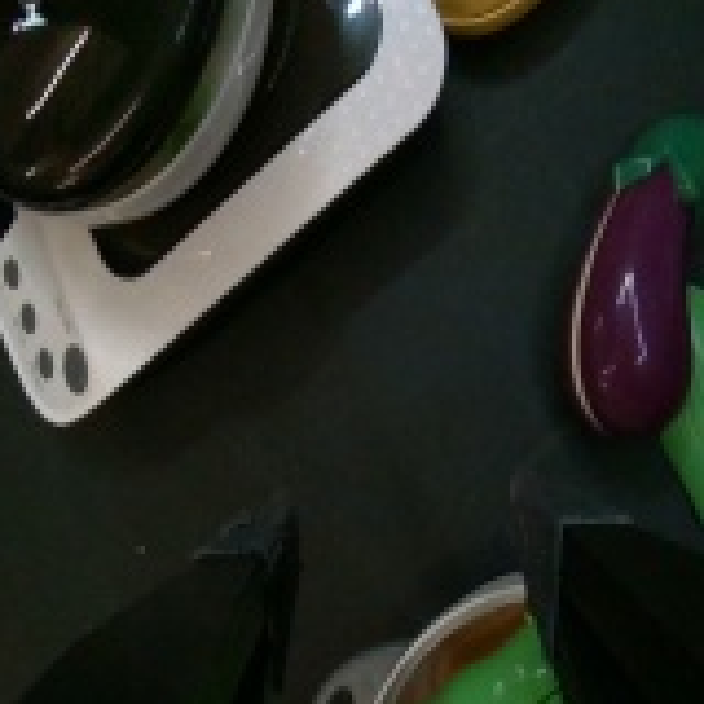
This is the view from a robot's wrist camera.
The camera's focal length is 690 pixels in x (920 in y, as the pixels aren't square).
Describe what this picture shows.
A pair of black gripper jaws is over a dark surface with a toy eggplant and other green items on the right, a white toy stove with a shiny dark pot on it at the upper left, and a round container holding something green at the bottom.
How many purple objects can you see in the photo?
There is one purple object in the photo.
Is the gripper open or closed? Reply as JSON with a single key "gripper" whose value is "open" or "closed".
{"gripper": "open"}
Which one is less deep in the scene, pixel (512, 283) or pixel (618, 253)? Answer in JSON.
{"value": "pixel (618, 253)"}
